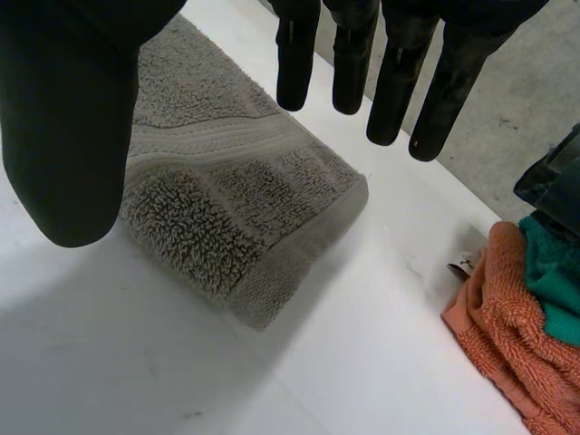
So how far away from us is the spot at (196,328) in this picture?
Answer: approximately 134 mm
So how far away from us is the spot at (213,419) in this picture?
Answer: approximately 116 mm
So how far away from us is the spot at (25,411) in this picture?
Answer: approximately 91 mm
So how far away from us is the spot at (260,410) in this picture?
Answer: approximately 127 mm
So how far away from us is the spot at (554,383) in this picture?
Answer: approximately 196 mm
